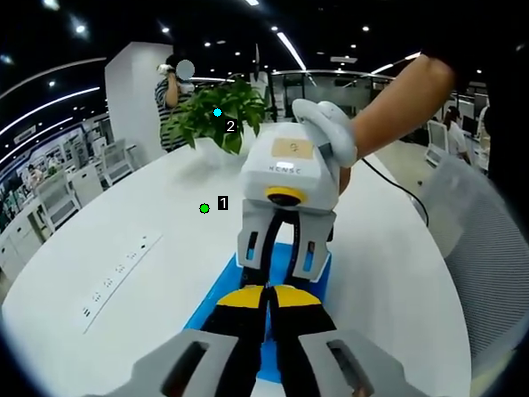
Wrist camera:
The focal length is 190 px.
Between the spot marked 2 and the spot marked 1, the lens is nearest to the spot marked 1.
